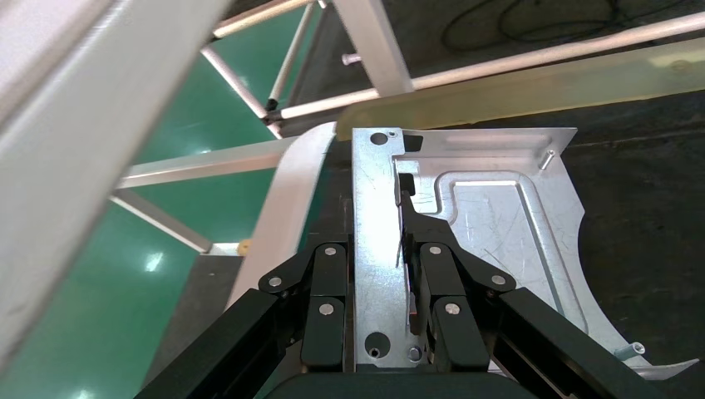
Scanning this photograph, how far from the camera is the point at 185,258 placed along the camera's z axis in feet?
3.50

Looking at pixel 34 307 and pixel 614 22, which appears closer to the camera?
pixel 34 307

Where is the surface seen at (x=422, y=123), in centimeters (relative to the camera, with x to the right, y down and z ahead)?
(5.1, -5.9, 26.6)

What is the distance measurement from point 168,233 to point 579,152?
41.29 inches

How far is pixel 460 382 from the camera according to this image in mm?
69

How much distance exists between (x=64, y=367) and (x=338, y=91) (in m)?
1.02

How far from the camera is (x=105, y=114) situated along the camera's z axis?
107 millimetres

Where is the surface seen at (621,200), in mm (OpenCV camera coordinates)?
(132, -2, 176)

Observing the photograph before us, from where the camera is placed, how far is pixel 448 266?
112mm

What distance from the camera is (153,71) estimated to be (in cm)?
12.3

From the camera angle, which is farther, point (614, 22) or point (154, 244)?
point (154, 244)

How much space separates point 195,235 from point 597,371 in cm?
104.4

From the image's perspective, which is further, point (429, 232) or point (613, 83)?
point (613, 83)

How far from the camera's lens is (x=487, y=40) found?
34.09 inches

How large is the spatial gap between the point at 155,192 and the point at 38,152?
100.3cm

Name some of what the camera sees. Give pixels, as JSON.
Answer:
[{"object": "plate", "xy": [499, 216]}]

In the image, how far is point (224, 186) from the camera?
1.03m

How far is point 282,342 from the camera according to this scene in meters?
0.11
